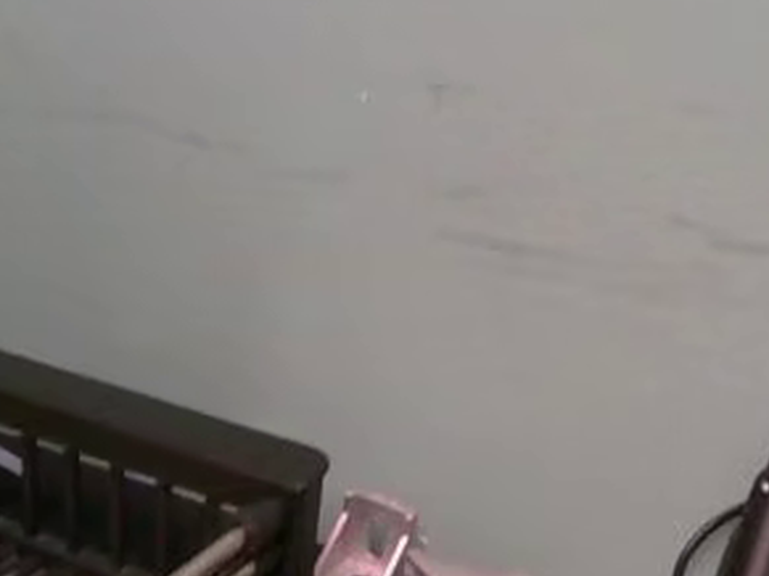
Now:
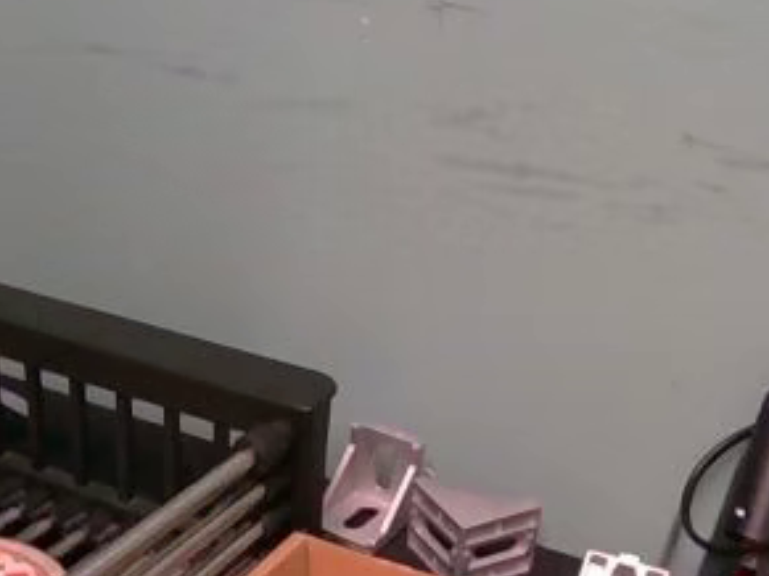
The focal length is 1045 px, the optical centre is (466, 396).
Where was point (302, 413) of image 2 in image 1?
[295, 493]
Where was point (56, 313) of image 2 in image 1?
[53, 382]
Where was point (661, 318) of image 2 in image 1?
[654, 396]
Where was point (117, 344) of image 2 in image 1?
[114, 419]
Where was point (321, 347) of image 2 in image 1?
[316, 414]
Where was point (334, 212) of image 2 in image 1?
[331, 283]
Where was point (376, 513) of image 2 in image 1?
out of view
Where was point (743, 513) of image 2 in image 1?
out of view
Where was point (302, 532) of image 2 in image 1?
out of view
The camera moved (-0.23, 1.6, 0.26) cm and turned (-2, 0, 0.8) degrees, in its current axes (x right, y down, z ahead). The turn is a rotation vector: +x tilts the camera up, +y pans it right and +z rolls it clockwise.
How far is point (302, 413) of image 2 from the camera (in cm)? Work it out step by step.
In image 1: (295, 493)
Lens distortion: small
Corrected for the turn = (295, 493) rotated by (2, 0, -0.8) degrees = (297, 459)
Parallax in y = 459 - 413 = 46 px
Pixels from centre = 459 - 396 = 63 px
Depth = (focal length * move down - pixels from centre * move ahead) / parallax = (1045 * 1.6 - 63 * 0.26) / 46 = (1672 - 16.38) / 46 = 1655.62 / 46 = 36.0 cm
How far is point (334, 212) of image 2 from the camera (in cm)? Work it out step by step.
In image 1: (331, 283)
Lens distortion: small
Corrected for the turn = (331, 283) rotated by (2, 0, -0.8) degrees = (329, 248)
Parallax in y = 248 - 212 = 36 px
Pixels from centre = 248 - 396 = -148 px
Depth = (focal length * move down - pixels from centre * move ahead) / parallax = (1045 * 1.6 - (-148) * 0.26) / 36 = (1672 - (-38.48)) / 36 = 1710.48 / 36 = 47.5 cm
